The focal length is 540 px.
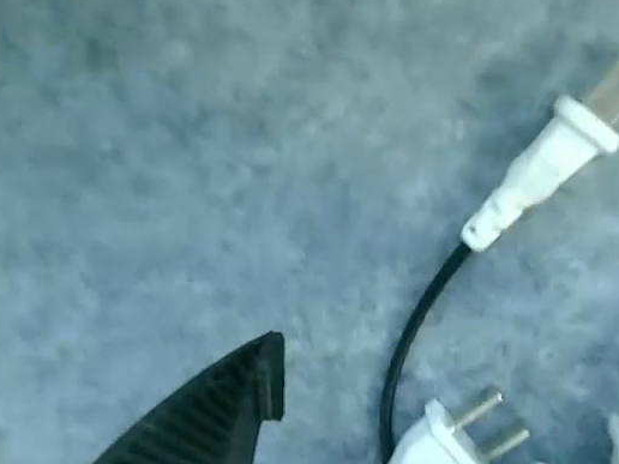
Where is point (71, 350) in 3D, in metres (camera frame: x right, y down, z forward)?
(-0.075, 0.037, 0.171)

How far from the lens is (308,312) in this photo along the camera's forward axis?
15.3 centimetres

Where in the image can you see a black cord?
(410, 338)

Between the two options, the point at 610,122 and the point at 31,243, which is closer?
the point at 610,122

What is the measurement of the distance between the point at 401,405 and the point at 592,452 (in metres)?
0.052

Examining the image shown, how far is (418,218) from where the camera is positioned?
0.463ft

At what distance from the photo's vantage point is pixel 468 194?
137 mm

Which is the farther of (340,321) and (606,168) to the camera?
(340,321)

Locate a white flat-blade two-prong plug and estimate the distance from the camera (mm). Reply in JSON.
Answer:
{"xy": [541, 167], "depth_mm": 123}

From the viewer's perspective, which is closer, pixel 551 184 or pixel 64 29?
pixel 551 184

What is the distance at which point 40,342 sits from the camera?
0.173 m

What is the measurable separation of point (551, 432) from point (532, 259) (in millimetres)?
49

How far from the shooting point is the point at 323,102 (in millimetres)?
141

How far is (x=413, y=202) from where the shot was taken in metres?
0.141

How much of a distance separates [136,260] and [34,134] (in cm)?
4.6

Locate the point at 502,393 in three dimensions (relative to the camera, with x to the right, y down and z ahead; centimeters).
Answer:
(5.2, 4.4, 14.4)

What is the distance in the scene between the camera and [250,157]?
0.148 m

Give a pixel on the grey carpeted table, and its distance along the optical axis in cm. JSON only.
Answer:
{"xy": [107, 109], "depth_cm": 15.3}

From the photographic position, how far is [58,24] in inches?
5.96
